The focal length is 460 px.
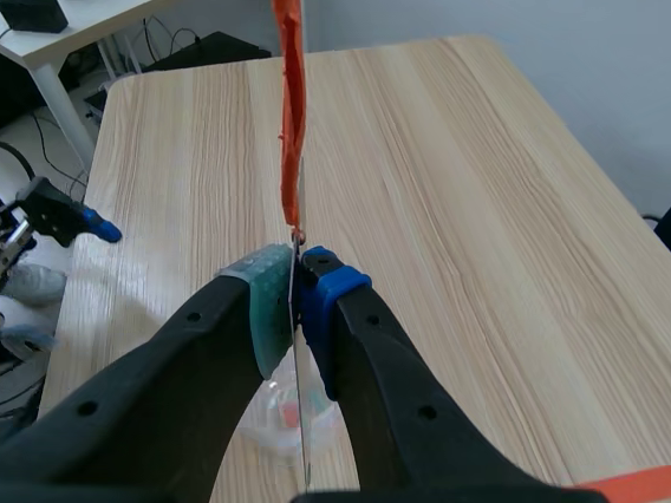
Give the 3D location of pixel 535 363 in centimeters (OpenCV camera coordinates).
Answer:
(17.0, 9.5, 38.6)

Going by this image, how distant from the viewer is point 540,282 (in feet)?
1.43

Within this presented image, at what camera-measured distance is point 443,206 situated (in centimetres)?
50.8

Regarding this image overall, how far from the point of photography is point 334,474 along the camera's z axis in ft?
1.10

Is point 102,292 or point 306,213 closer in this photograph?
point 102,292

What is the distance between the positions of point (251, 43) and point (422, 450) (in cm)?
137.4

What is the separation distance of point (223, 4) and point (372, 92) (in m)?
0.82

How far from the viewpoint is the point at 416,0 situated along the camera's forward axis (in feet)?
3.15

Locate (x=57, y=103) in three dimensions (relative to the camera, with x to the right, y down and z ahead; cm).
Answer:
(-48.0, -25.6, 79.7)

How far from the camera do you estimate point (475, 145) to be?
57.0 cm

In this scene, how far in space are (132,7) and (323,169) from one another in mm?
534

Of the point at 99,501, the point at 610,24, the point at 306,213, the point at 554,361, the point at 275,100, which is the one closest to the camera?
the point at 99,501

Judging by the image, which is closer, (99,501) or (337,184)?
(99,501)

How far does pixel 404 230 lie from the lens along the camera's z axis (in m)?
0.49

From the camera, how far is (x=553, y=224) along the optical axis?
482 mm

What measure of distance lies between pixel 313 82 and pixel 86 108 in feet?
2.34

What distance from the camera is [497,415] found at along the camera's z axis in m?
0.36
